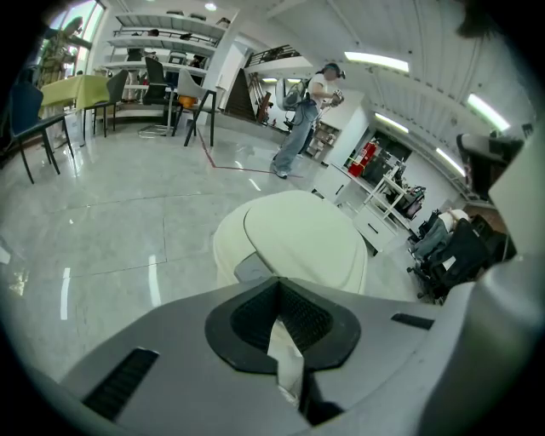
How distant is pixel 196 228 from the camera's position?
22.13 inches

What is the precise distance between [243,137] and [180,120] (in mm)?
1298

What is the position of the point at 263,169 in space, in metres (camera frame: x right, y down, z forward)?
(-0.132, -0.555, 1.458)

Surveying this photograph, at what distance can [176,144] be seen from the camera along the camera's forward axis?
43.83 inches

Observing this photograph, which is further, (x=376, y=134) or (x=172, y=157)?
(x=376, y=134)

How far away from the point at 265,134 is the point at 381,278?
3.99m

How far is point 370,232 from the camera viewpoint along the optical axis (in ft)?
3.53

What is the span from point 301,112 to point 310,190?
0.95m

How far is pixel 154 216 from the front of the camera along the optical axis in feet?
1.62

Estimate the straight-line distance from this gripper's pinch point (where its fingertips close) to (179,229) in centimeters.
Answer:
60.7

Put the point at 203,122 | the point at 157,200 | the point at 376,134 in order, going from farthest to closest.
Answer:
the point at 376,134, the point at 203,122, the point at 157,200

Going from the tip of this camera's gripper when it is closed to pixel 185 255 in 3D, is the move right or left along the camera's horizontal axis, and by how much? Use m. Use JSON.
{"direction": "left", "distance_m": 0.374}

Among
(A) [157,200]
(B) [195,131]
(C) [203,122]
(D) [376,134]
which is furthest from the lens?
(D) [376,134]

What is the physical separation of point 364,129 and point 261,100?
4335 millimetres

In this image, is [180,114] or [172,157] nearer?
[172,157]

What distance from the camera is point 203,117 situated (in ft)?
6.88

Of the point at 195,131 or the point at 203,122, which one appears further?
the point at 203,122

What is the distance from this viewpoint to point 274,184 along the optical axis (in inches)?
50.21

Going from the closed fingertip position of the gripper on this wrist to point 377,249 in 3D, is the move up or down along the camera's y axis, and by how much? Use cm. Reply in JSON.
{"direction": "down", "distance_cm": 26.6}

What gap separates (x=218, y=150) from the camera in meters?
1.40

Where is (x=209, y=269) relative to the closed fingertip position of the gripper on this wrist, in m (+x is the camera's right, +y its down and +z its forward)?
(-0.266, 0.157, 0.350)

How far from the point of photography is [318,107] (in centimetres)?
121.2

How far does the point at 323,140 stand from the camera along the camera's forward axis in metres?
3.73

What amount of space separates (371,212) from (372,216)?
43 millimetres

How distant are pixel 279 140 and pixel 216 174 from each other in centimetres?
348.1

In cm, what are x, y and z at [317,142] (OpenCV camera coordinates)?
(144.0, -253.3, 390.8)

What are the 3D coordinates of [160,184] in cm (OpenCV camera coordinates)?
(-72.6, -20.8, 64.6)
